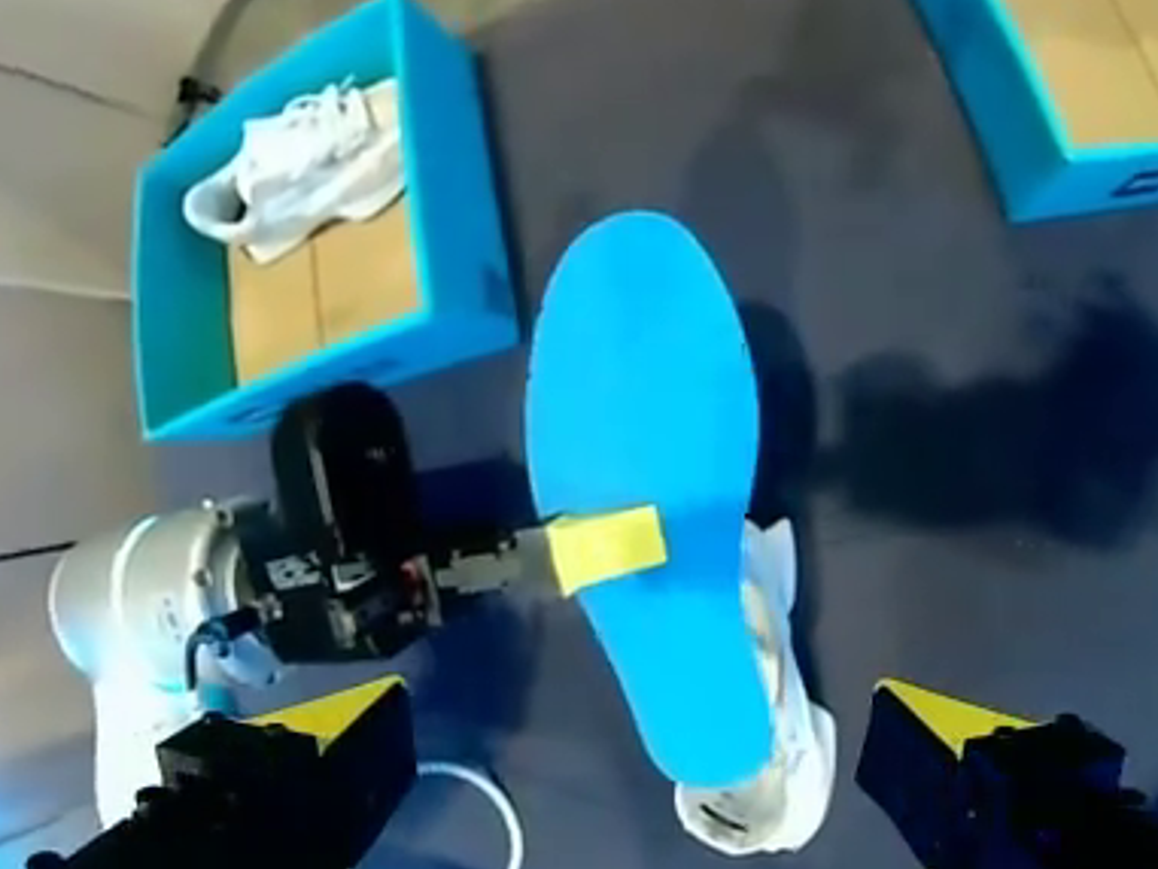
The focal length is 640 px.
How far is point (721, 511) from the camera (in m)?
0.232
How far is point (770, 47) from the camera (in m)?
0.455
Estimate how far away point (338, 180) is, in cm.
49.4
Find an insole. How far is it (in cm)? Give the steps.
Pixel: (642, 411)
Opposite edges: (538, 505), (744, 497)
Size in pixels = √((744 - 538)² + (505 - 497)²) = 206 px
Physical size ≈ 7.8 cm
Depth = focal length × physical size / size in pixels = 640 × 7.8 / 206 = 24.2 cm
